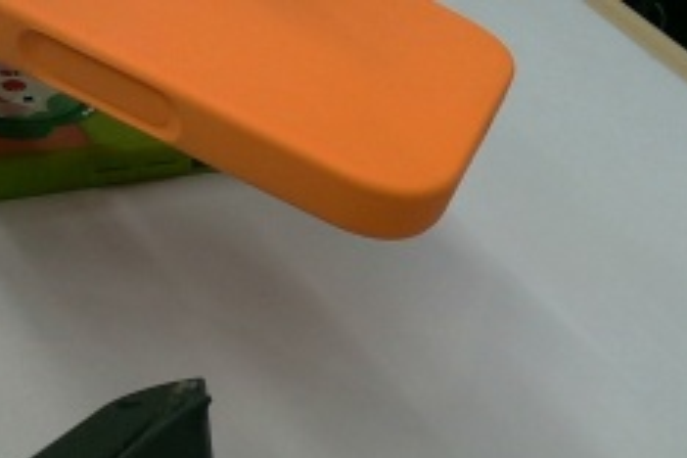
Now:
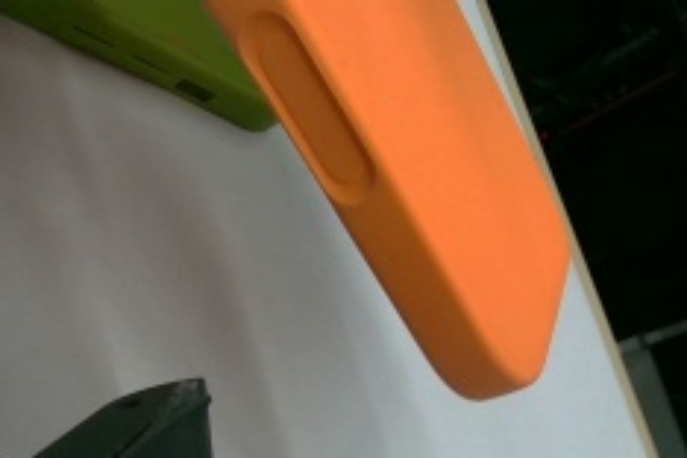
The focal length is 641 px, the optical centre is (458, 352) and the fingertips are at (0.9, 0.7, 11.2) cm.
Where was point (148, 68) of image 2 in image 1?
[162, 167]
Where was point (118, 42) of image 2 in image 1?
[130, 162]
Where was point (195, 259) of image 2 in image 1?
[269, 283]
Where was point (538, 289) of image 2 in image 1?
[447, 106]
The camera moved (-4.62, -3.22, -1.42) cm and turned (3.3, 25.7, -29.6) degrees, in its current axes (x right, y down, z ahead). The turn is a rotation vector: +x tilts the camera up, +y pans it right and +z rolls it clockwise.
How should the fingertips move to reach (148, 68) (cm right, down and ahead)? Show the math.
Same point in image 1: (162, 167)
Lens distortion: small
Corrected for the turn = (162, 167) rotated by (-3.3, -25.7, 29.6) degrees = (-89, -97)
Shift in x = -89 - 148 = -237 px
Pixels from centre = -89 - 458 = -547 px
Depth = (focal length × move right - pixels from centre × move ahead) / shift = (641 × (-4.62) - (-547) × (-1.42)) / (-237) = (-2961.42 - 776.74) / (-237) = -3738.16 / (-237) = 15.8 cm
Right of the camera = (x - centre x) × depth / focal length = (148 - 458) × 15.8 / 641 = -7.6 cm
Down from the camera = (y - centre y) × depth / focal length = (68 - 352) × 15.8 / 641 = -7.0 cm
Offset = (right, down, depth) - fingertips = (-7.6, -7.0, 15.8) - (0.9, 0.7, 11.2) = (-8.5, -7.7, 4.6) cm
Between the fingers? no
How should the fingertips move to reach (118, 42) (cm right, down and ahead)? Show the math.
Same point in image 1: (130, 162)
Lens distortion: small
Corrected for the turn = (130, 162) rotated by (-3.3, -25.7, 29.6) degrees = (-133, -135)
Shift in x = -133 - 118 = -251 px
Pixels from centre = -133 - 458 = -591 px
Depth = (focal length × move right - pixels from centre × move ahead) / shift = (641 × (-4.62) - (-591) × (-1.42)) / (-251) = (-2961.42 - 839.22) / (-251) = -3800.64 / (-251) = 15.1 cm
Right of the camera = (x - centre x) × depth / focal length = (118 - 458) × 15.1 / 641 = -8.0 cm
Down from the camera = (y - centre y) × depth / focal length = (42 - 352) × 15.1 / 641 = -7.3 cm
Offset = (right, down, depth) - fingertips = (-8.0, -7.3, 15.1) - (0.9, 0.7, 11.2) = (-8.9, -8.0, 3.9) cm
Between the fingers? no
